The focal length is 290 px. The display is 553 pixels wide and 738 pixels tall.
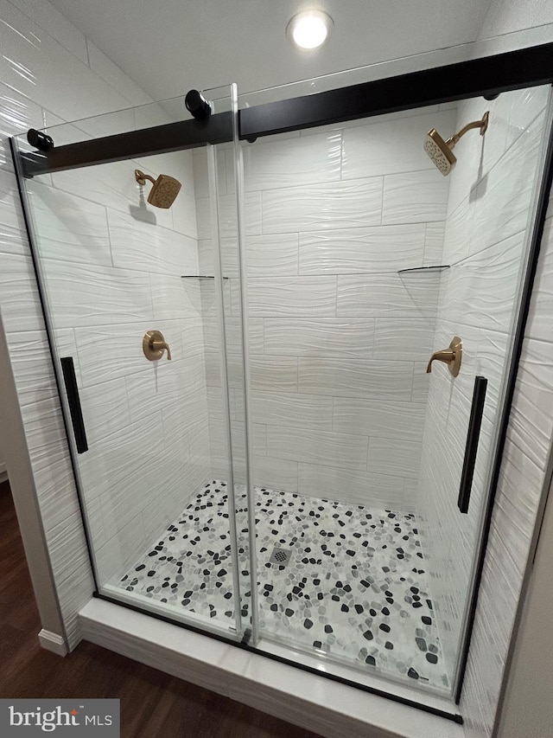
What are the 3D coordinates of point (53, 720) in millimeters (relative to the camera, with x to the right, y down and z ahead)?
(-679, 1066, 891)

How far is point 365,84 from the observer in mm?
625

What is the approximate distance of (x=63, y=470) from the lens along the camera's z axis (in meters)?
1.05

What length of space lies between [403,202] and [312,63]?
0.65 metres

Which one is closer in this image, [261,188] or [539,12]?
[539,12]

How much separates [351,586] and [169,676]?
0.75 metres

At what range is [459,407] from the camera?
103cm

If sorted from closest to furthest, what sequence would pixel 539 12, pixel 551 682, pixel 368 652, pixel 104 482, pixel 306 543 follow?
pixel 551 682, pixel 539 12, pixel 368 652, pixel 104 482, pixel 306 543

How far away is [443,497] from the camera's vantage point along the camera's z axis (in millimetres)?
1154

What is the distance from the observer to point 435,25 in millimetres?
976

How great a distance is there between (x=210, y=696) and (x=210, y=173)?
161 cm

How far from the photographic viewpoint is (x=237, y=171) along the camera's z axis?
30.1 inches

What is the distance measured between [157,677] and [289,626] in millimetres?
481

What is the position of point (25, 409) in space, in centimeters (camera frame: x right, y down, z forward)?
(-78, 13, 91)

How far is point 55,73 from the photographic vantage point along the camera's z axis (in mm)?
937

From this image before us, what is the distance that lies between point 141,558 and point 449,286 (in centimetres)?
188

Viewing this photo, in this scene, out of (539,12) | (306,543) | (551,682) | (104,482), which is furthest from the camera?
(306,543)

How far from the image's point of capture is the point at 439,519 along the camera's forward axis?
1.21 m

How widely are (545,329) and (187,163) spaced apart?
1181 millimetres

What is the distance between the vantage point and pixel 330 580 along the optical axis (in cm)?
129

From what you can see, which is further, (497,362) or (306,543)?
(306,543)

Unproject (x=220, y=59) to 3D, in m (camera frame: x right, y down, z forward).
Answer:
(-0.21, -1.17, 1.11)
